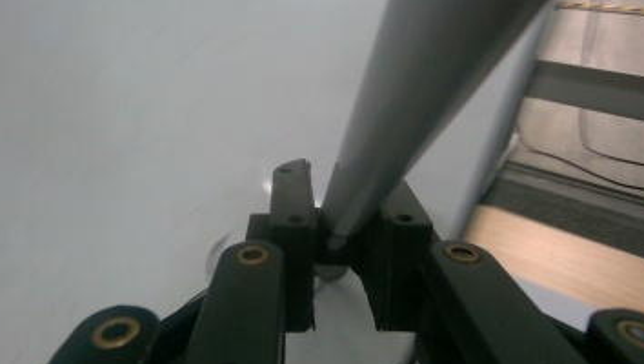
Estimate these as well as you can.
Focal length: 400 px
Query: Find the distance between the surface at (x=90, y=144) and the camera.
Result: Approx. 0.180 metres.
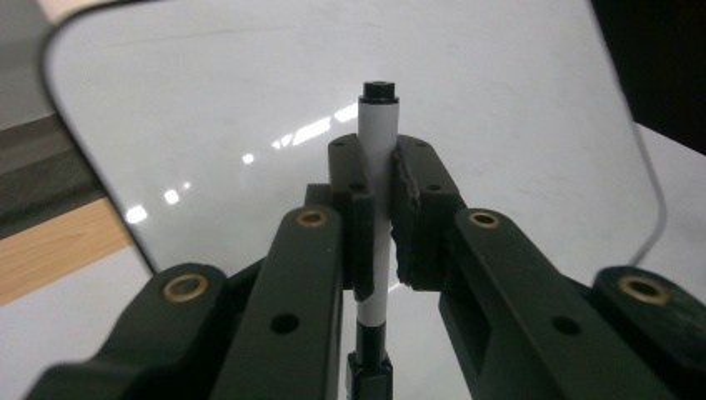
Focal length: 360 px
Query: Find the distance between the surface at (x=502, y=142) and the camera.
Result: Approx. 0.254 metres.
